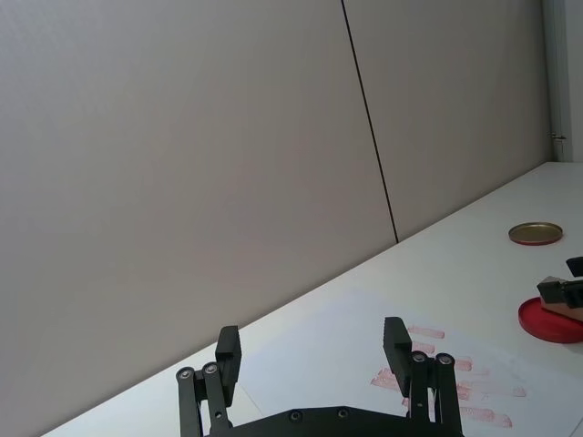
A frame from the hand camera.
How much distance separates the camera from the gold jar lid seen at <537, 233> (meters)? About 0.52 m
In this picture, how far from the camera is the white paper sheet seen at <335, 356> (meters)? About 0.40 m
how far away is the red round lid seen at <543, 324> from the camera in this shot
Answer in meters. About 0.35 m
